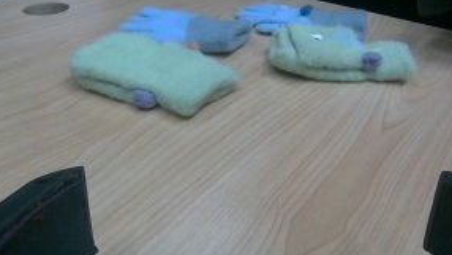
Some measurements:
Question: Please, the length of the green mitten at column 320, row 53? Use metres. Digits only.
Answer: 0.114

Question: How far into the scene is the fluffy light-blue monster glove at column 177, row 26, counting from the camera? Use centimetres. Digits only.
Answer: 32.9

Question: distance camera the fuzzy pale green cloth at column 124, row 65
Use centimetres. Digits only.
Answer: 24.1

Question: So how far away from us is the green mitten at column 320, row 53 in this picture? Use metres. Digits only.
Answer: 0.264

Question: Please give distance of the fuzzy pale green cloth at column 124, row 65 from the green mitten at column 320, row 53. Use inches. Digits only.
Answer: 5.8

